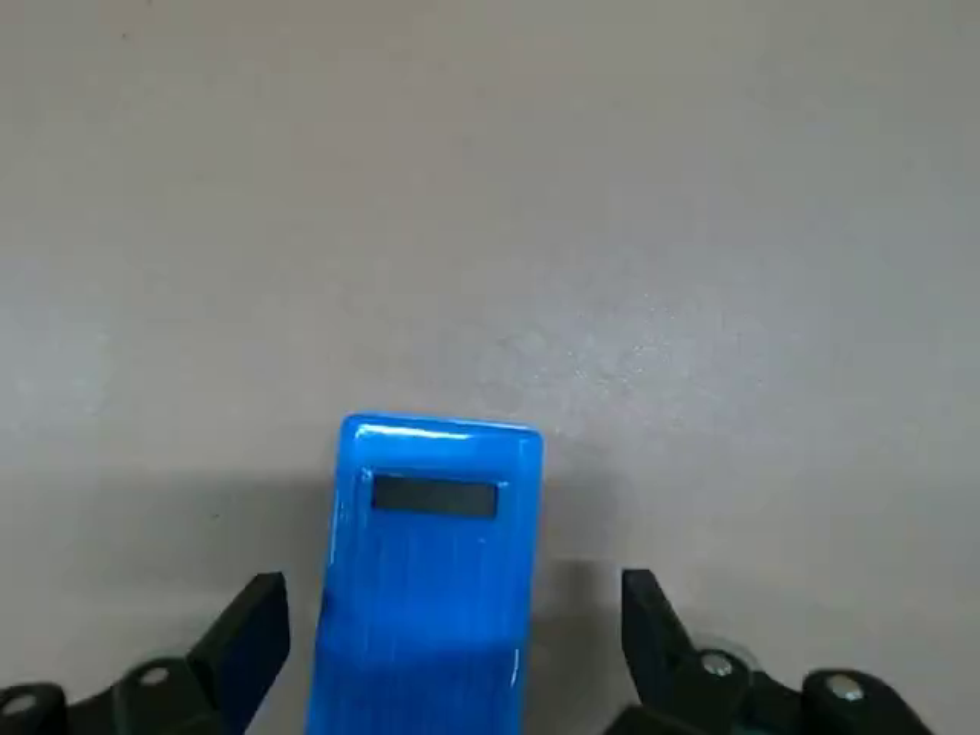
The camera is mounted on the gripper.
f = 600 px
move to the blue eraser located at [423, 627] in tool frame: Left by 7 millimetres, down by 4 millimetres, back by 18 millimetres
